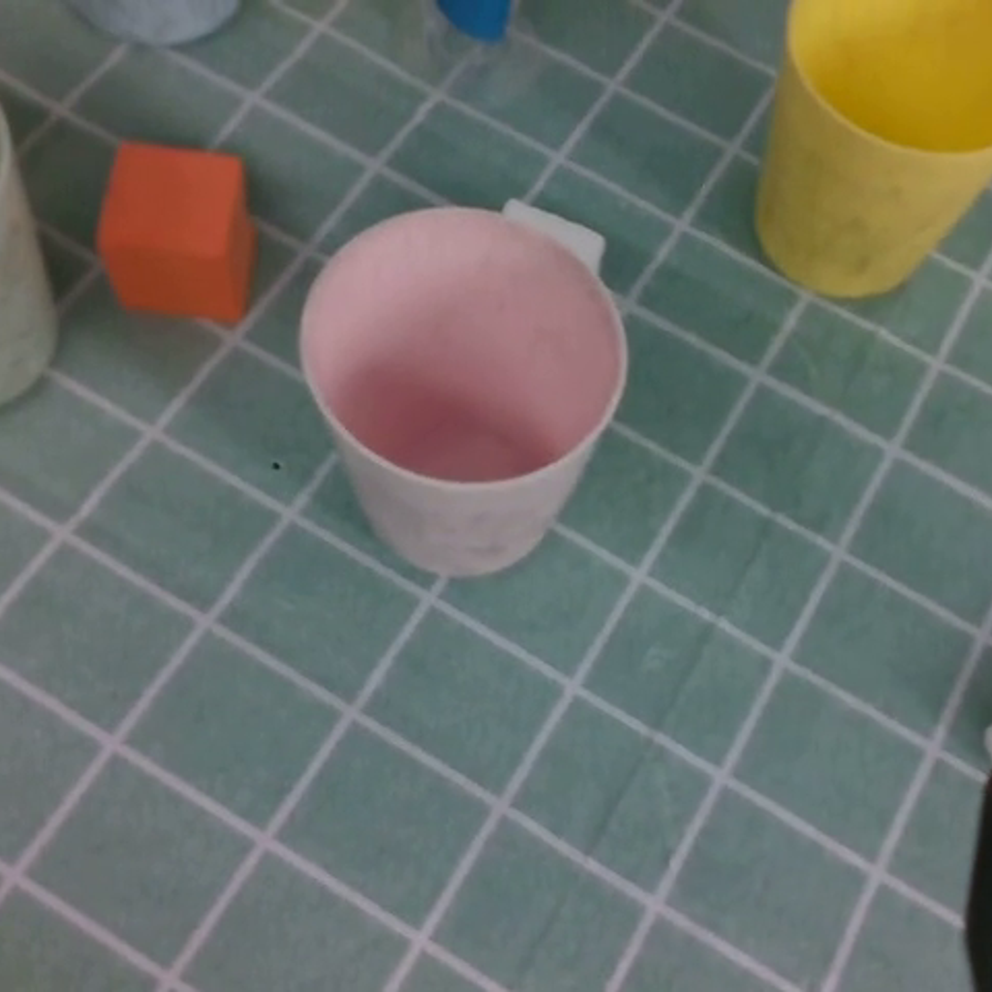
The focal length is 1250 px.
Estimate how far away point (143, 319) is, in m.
0.398
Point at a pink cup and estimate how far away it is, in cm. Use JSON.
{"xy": [463, 346], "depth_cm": 36.5}
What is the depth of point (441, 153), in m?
0.437
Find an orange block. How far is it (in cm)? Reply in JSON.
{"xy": [174, 226], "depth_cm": 36.9}
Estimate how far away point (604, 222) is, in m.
0.435
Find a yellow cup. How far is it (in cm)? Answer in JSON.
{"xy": [910, 98], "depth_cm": 42.5}
